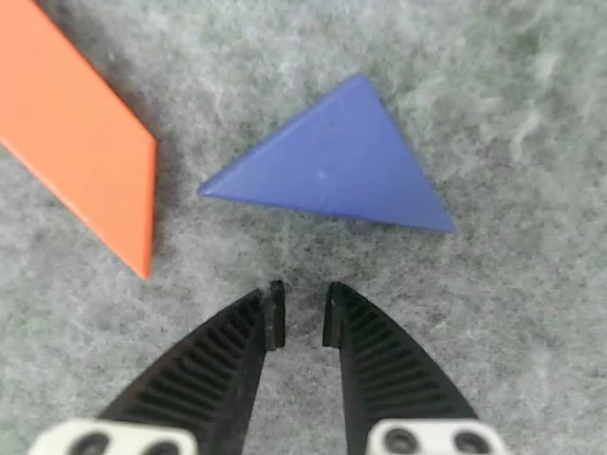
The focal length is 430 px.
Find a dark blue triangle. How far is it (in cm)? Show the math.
Pixel: (337, 171)
Edges: (325, 213), (345, 80)
Apparent span = sqrt((345 - 325)^2 + (213 - 80)^2) = 134 px
Real span ≈ 3.1 cm
Depth = focal length * real span / apparent span = 430 * 3.1 / 134 = 9.9 cm
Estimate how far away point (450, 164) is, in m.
0.12
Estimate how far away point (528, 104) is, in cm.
11.3
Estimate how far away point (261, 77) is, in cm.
10.7
